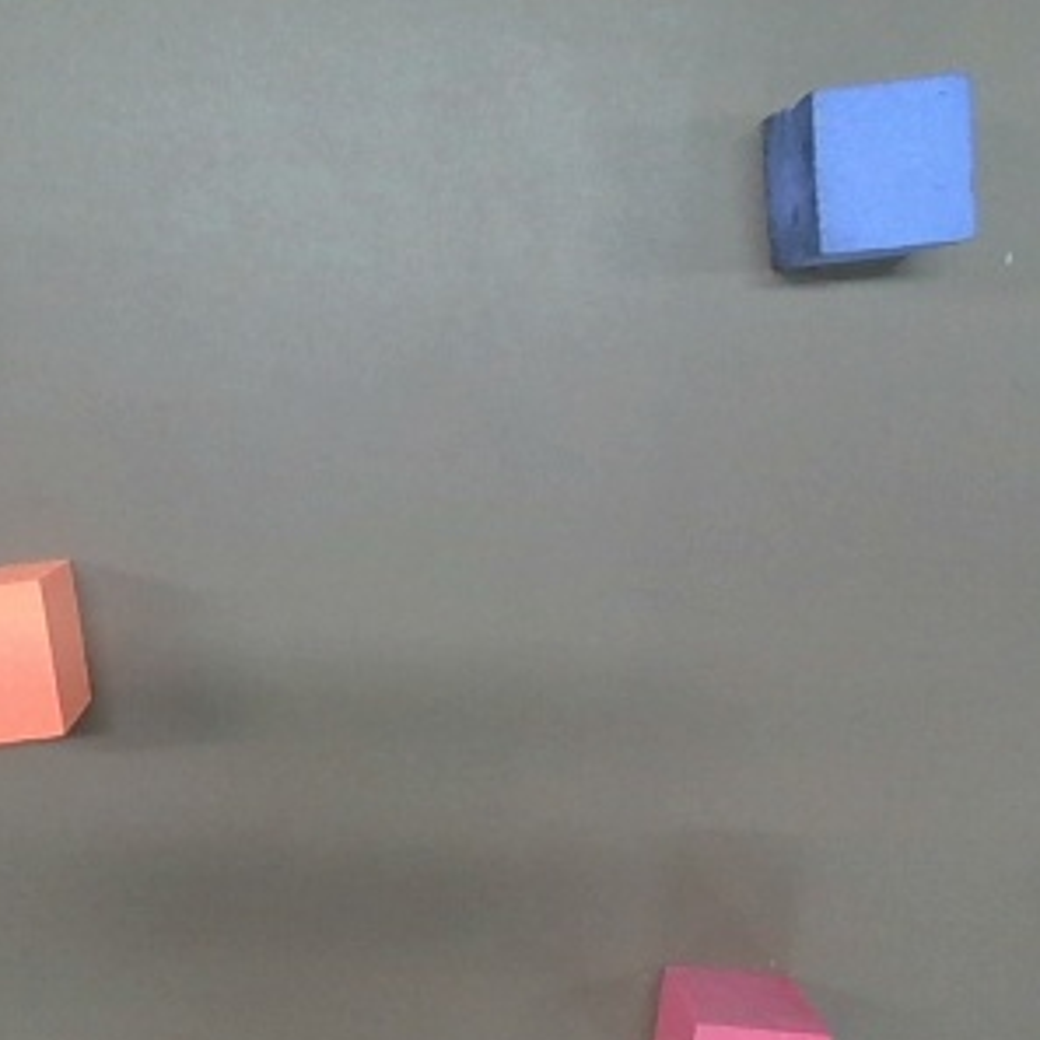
- What would you say the width of the blue block @ <873, 166> is?
A. 73 mm B. 45 mm C. 28 mm D. 17 mm
- A.
- how far away is the blue block @ <873, 166> from the camera in this shot
A. 1155 mm B. 492 mm C. 321 mm D. 754 mm
- B.
